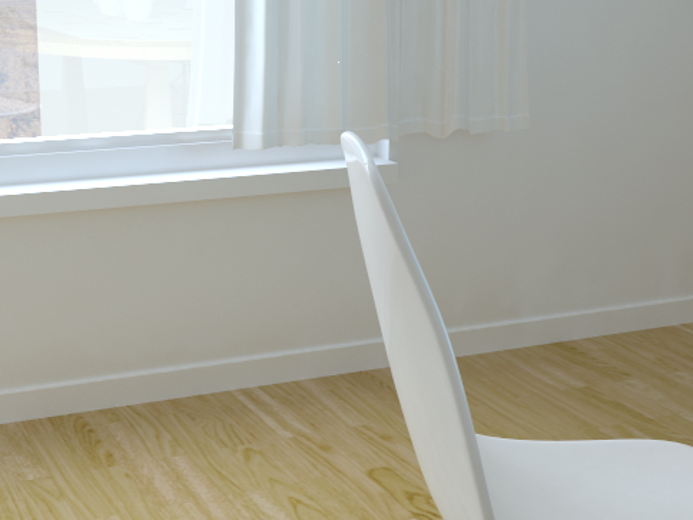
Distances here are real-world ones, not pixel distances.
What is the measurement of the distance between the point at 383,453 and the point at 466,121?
33.7 inches

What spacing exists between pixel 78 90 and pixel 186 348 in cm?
67

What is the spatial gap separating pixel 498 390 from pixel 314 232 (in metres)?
0.60

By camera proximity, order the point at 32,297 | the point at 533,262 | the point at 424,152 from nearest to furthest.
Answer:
the point at 32,297
the point at 424,152
the point at 533,262

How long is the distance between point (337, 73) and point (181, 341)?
2.42ft

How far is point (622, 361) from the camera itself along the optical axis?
11.2 feet

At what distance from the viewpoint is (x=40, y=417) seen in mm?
2904

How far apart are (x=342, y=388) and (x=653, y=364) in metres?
0.84

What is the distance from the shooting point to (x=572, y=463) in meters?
1.62

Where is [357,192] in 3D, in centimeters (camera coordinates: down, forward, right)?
(-7, 132, 1)

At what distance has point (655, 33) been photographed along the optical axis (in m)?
3.46

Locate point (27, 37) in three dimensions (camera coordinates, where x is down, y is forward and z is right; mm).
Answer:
(-498, 2783, -713)

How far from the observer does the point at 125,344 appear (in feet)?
9.74

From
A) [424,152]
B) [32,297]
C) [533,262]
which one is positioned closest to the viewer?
[32,297]

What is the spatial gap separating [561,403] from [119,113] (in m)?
1.26

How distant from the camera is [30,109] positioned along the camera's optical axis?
282 centimetres

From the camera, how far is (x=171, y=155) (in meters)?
2.97

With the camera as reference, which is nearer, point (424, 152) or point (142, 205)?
point (142, 205)

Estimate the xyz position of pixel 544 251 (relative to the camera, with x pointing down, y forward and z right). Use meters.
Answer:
(-0.02, 3.47, 0.53)

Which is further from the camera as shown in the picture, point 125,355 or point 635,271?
point 635,271

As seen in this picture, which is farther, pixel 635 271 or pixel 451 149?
pixel 635 271

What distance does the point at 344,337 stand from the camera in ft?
10.6

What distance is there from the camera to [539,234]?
3448 millimetres
